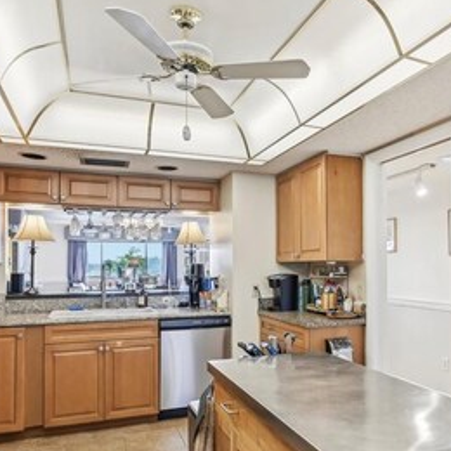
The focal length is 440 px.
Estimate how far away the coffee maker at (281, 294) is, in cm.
423.8
